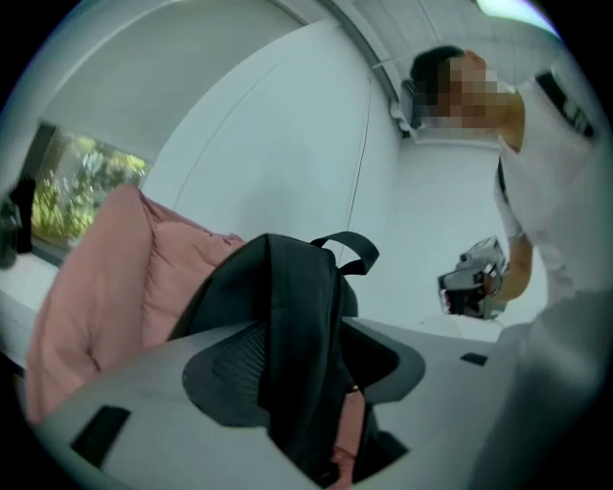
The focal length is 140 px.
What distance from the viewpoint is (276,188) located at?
487mm

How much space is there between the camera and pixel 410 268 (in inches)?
43.60

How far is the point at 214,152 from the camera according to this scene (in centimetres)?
32.9

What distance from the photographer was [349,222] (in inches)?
32.83

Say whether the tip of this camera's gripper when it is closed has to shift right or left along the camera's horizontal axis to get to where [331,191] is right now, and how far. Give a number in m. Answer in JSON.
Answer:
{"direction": "right", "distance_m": 0.125}

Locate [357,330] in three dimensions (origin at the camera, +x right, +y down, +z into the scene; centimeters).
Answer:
(2.9, 4.7, 7.1)

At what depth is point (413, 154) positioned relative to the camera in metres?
1.28

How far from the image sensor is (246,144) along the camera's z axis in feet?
1.25

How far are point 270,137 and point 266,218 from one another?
29.0 centimetres

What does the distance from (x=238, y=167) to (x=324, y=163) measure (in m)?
0.39

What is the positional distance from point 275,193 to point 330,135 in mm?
440

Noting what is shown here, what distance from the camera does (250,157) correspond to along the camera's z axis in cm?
40.1

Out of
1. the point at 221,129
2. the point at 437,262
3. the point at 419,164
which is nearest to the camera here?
the point at 221,129

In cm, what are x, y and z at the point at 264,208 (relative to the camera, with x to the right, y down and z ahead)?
(-13.7, -13.2, 47.5)

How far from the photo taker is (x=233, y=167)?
1.236 ft

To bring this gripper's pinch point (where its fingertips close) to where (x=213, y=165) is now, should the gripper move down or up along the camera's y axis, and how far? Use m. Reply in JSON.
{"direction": "up", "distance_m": 0.286}

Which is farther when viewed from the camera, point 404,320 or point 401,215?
point 401,215

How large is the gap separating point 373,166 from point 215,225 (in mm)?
1075

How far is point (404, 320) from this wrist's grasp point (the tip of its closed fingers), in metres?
1.36

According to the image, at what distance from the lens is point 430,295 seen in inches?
36.97

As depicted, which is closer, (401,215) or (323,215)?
(323,215)

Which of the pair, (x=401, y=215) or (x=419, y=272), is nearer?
(x=419, y=272)

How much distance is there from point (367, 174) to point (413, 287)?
3.278ft

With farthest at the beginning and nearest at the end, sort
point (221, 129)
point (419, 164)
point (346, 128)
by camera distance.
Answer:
point (419, 164) > point (346, 128) > point (221, 129)

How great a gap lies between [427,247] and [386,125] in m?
1.19

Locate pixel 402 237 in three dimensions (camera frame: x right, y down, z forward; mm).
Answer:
(927, -85, 1214)

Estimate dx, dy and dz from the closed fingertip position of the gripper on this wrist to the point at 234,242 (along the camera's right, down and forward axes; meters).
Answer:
(-0.206, -0.065, 0.272)
